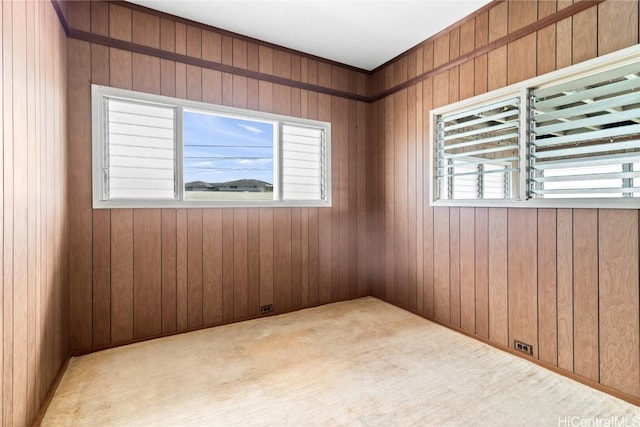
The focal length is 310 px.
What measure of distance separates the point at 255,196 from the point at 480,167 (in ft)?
7.59

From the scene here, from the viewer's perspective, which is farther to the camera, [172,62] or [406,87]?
[406,87]

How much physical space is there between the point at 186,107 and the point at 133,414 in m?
2.35

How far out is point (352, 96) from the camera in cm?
375

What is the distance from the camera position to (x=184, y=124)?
2842mm

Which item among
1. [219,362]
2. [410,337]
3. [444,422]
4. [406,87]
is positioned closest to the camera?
[444,422]

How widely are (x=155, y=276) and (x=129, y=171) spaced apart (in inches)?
35.9

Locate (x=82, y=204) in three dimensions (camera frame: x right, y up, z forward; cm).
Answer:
(-184, 7, 243)

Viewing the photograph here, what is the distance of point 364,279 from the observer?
389 cm

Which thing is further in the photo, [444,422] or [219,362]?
[219,362]

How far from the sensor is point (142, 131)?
2.67m

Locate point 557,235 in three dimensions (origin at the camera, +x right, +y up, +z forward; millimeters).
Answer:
(1645, -152, 2172)

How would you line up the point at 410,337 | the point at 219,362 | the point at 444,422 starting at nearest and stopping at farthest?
the point at 444,422 → the point at 219,362 → the point at 410,337

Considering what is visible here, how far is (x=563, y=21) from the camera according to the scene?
211 cm

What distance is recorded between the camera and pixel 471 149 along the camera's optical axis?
3182 millimetres

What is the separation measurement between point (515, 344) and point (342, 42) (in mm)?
3119

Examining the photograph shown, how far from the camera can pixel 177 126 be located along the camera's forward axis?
279cm

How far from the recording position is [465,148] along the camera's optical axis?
3141 mm

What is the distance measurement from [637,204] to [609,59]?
2.91 feet

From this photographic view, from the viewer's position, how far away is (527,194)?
231 centimetres

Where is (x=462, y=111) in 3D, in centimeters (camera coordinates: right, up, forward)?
(129, 92, 284)

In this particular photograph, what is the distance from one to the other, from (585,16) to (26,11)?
3.19m
